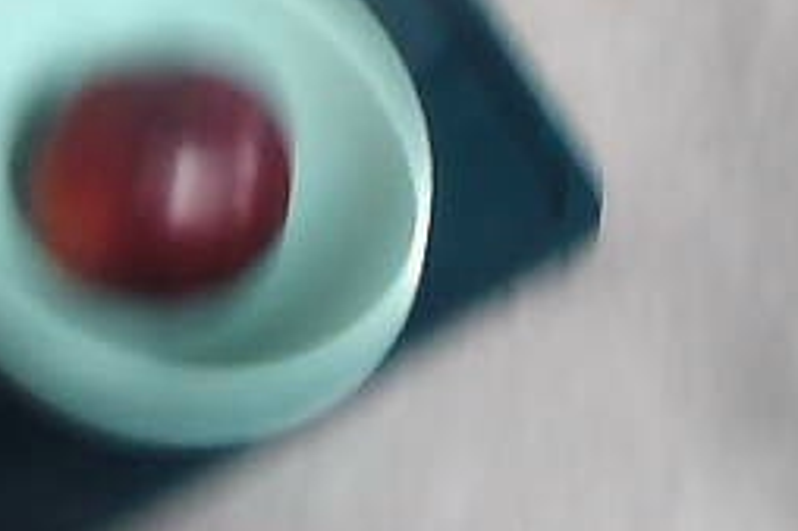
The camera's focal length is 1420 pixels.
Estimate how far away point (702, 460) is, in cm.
42.8
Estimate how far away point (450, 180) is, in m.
0.424
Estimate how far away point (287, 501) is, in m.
0.367
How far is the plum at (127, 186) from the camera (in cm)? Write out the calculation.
True size: about 6.1 cm
Edge pixels: (32, 186), (290, 186)
Size in the image = 290 - 32 = 258 px
Distance from the camera = focal length * true size / size in the image = 1420 * 6.1 / 258 = 33.6 cm
